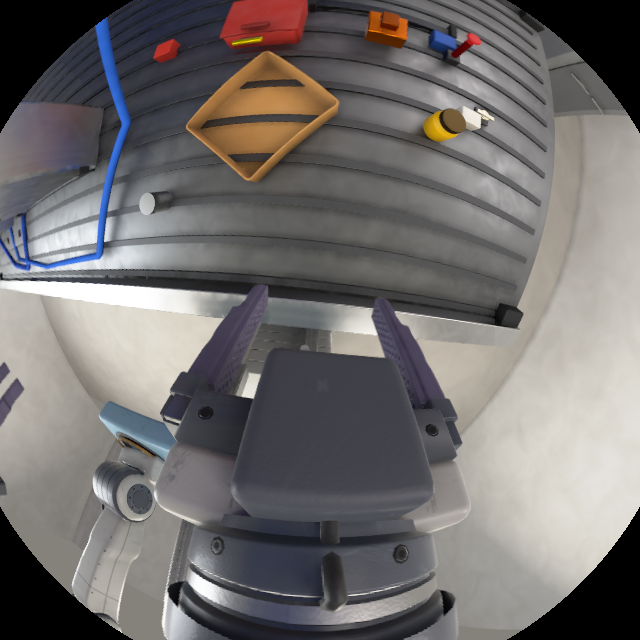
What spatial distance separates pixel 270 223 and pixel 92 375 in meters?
3.88

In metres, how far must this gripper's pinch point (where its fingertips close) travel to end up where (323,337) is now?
1.02

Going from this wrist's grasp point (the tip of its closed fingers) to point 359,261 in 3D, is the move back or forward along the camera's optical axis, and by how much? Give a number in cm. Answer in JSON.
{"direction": "forward", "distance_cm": 24.7}

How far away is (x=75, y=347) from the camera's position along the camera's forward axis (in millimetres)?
1773

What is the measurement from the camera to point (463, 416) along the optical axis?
214.0cm

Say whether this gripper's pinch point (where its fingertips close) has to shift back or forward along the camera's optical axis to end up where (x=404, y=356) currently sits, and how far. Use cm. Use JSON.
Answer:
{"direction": "back", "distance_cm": 6.2}

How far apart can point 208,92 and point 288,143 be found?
230mm

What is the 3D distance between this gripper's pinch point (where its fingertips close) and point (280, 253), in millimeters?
277

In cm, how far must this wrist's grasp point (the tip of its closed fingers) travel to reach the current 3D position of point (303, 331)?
104.6

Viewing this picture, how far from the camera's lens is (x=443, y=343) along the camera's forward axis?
61.69 inches

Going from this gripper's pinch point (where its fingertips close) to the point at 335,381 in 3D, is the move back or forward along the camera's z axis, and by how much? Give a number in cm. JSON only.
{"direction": "back", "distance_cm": 12.5}

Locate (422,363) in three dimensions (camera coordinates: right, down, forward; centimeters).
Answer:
(5.1, 2.2, 10.2)

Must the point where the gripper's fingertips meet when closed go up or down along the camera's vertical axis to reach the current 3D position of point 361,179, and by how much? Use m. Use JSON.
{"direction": "up", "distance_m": 0.233}

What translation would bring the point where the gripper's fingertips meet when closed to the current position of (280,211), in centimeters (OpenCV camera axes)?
(-7.3, -18.2, 20.0)

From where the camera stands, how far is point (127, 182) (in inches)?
11.97

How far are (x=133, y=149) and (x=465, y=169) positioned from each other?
27.83 inches

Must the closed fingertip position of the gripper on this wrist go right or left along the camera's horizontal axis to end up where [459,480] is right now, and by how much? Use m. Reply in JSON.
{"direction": "right", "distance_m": 0.036}

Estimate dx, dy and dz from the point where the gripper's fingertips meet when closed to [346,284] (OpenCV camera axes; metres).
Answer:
(0.052, -0.056, 0.269)

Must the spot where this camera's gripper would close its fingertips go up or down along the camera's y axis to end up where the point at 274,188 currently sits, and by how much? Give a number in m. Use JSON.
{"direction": "up", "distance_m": 0.220}

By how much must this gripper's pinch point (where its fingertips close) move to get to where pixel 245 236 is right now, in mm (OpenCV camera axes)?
(-141, -143, 216)
